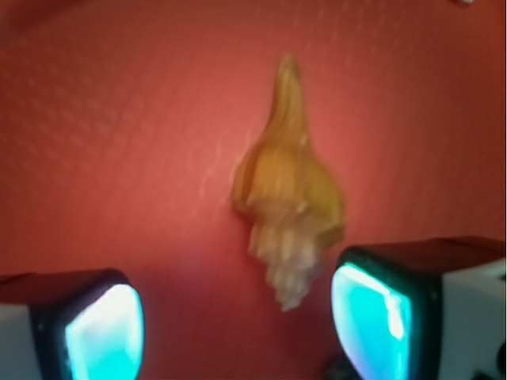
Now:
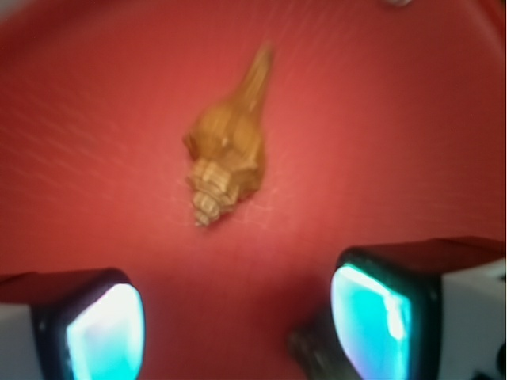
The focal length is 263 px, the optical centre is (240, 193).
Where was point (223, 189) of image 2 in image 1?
moved
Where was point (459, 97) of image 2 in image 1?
out of view
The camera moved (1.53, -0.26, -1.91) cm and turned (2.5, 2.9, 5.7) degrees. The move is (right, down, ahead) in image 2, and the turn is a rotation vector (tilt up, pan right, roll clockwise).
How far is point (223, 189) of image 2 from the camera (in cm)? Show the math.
In image 1: it moved, so can't triangulate
Depth by eye ≈ 10.1 cm
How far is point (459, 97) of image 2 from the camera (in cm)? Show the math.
In image 1: out of view, so can't triangulate
Depth by eye ≈ 12.5 cm
